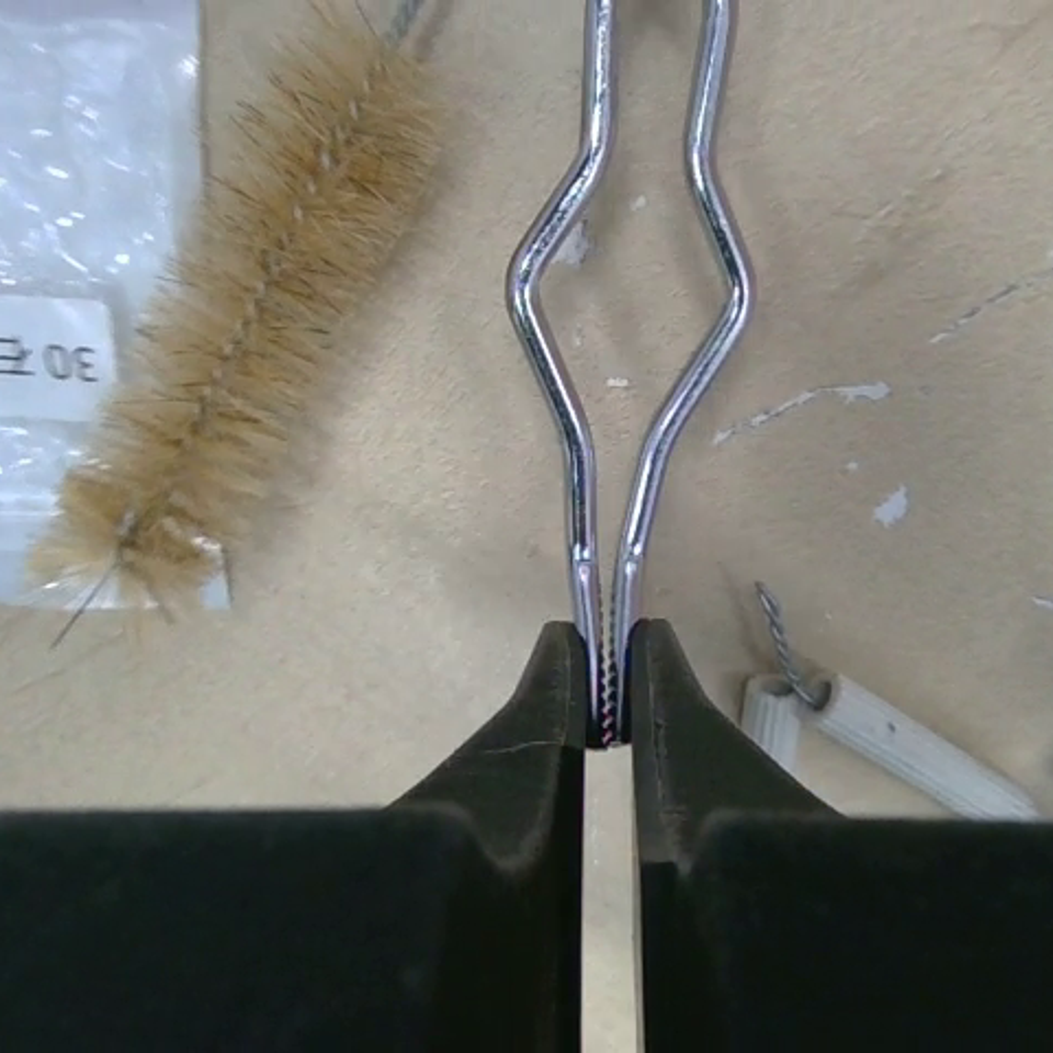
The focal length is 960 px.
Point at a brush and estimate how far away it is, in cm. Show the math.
Pixel: (314, 196)
Endpoints: (169, 271), (343, 354)
Span in the image = sqrt((343 - 169)**2 + (354 - 271)**2) = 193 px
Physical span ~ 2.9 cm
Distance = focal length * physical span / span in the image = 960 * 2.9 / 193 = 14.4 cm
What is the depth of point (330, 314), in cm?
14.9
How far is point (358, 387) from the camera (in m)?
0.16
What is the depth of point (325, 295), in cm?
14.7
